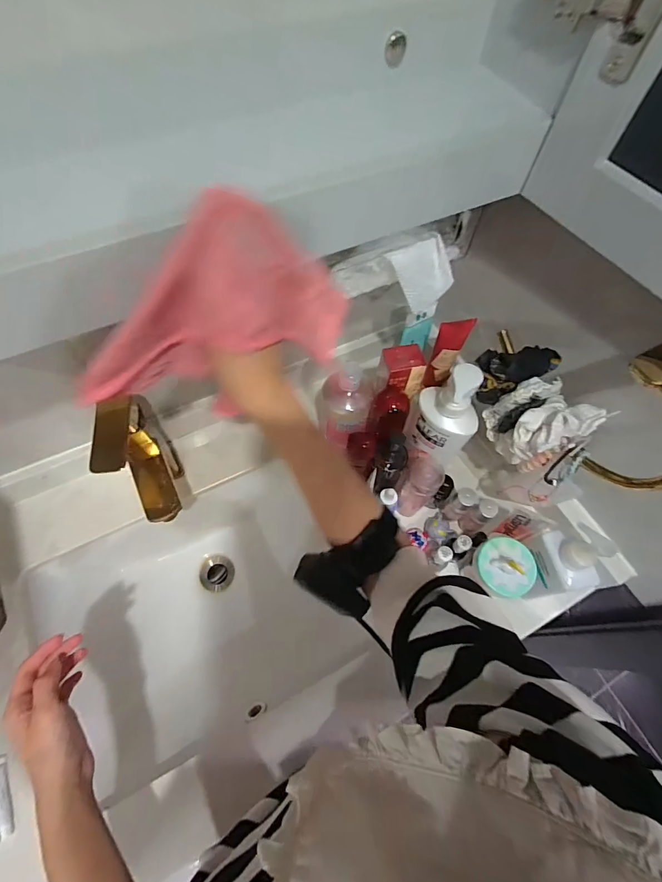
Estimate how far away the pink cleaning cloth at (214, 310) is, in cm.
28.9
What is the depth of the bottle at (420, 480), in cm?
54.2
